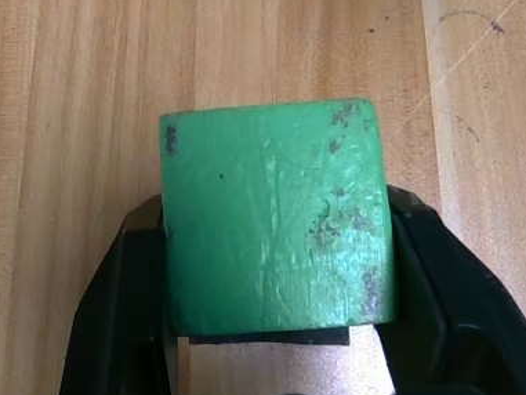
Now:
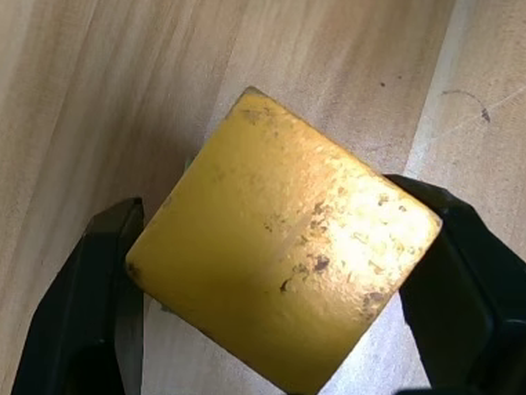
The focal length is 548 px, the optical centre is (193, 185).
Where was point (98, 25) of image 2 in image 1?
[43, 64]
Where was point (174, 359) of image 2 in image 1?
out of view
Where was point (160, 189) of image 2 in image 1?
hidden
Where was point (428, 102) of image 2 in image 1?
[429, 33]
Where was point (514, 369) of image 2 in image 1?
on the gripper
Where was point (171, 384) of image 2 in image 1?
out of view
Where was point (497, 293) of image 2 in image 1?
on the gripper
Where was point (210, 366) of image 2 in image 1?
out of view
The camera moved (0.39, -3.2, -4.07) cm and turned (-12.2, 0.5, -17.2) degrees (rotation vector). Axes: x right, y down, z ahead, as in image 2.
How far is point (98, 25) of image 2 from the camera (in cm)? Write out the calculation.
In image 1: (43, 64)
Lens distortion: small
Without the rotation = (43, 64) rotated by (12.2, -0.5, 17.2) degrees = (90, -110)
Shift in y = -110 - 25 = -135 px
Pixels from centre = -110 - 185 = -295 px
Depth = (focal length * move down - pixels from centre * move ahead) / shift = (548 * (-3.2) - (-295) * (-4.07)) / (-135) = (-1753.6 - 1200.65) / (-135) = -2954.25 / (-135) = 21.9 cm
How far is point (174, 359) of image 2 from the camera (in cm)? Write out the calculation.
In image 1: out of view, so can't triangulate
Estimated depth ≈ 21.4 cm
